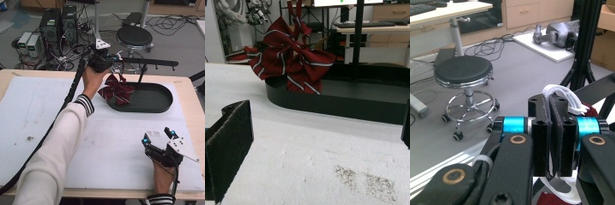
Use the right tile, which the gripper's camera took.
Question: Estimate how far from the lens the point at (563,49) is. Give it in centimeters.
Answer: 212.1

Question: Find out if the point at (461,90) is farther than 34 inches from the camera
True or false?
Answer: True.

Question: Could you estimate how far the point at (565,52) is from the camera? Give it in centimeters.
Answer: 206.4

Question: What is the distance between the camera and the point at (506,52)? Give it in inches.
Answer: 87.5

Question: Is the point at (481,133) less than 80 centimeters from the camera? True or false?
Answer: False.

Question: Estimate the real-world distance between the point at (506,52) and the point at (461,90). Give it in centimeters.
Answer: 85.4

